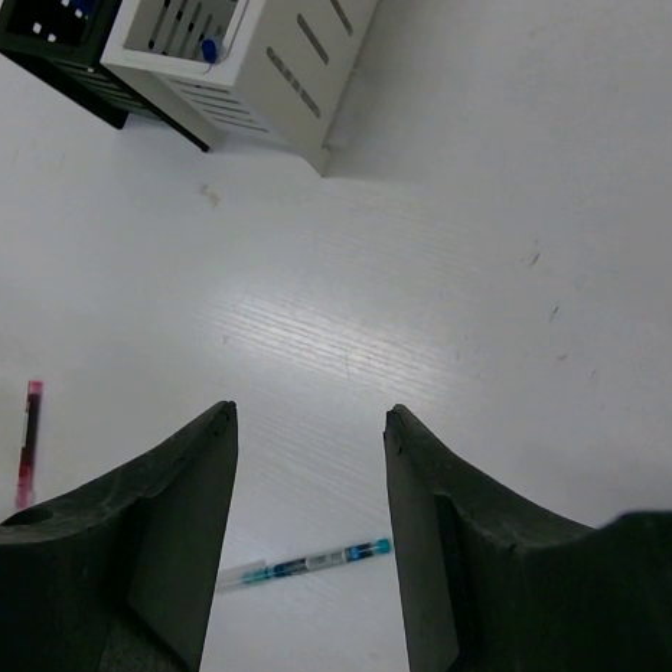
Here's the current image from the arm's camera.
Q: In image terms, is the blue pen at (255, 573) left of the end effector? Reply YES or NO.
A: YES
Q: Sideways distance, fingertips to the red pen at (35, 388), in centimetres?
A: 26.4 centimetres to the left
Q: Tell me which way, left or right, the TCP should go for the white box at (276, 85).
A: left
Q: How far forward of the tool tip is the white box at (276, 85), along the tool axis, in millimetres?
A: approximately 259 millimetres
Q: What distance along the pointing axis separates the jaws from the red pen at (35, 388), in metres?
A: approximately 0.213 metres
